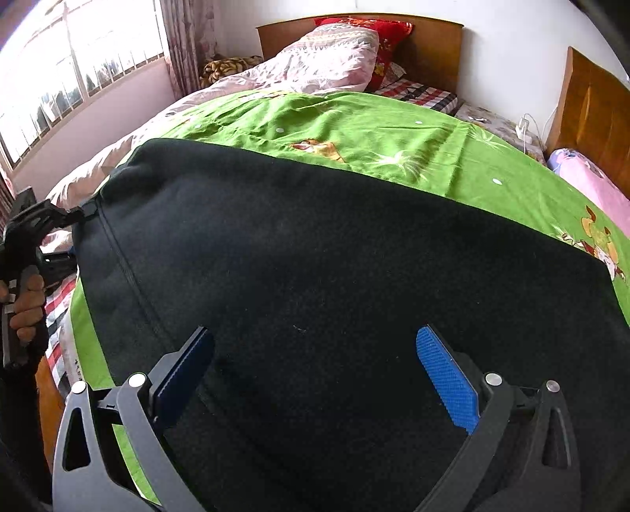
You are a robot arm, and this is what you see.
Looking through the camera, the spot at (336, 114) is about 32.0 cm away.
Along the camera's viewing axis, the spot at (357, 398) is 10.3 cm out.
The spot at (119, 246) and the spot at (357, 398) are 22.5 cm apart.
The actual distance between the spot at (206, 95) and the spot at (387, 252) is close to 124.6 cm.
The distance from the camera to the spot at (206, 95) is 89.6 cm.
